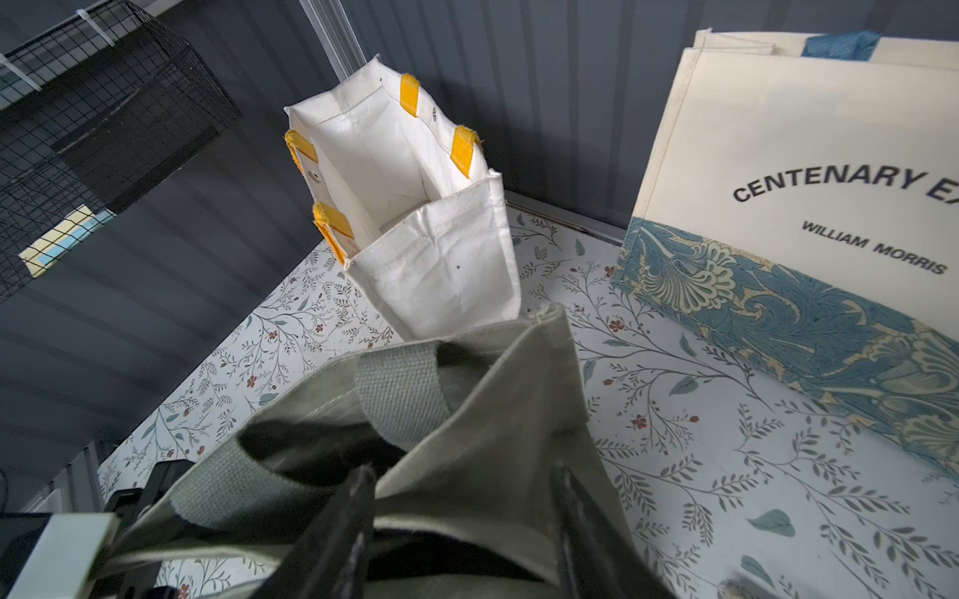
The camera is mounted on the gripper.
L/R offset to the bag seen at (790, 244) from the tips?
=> 11.3 inches to the right
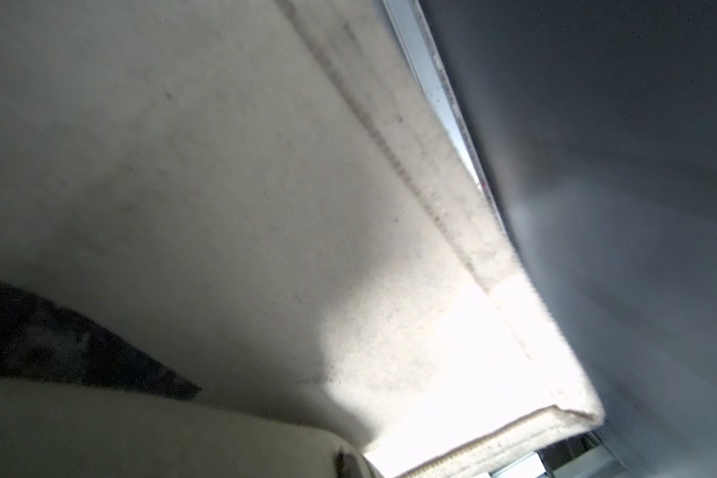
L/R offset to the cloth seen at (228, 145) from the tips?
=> 0.8 inches to the left
